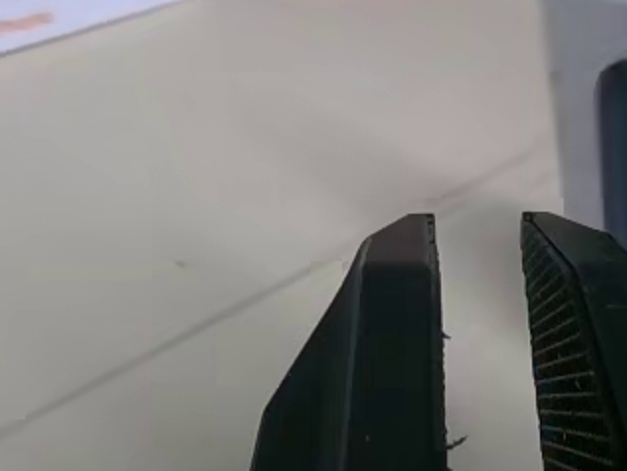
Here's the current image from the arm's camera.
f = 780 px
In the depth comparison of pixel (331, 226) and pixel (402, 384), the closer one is pixel (402, 384).
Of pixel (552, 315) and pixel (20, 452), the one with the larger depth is pixel (20, 452).
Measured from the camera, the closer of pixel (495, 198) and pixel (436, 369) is pixel (436, 369).
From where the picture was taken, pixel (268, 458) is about 6.5 centimetres away.
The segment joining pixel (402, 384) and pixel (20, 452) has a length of 18.2 centimetres.
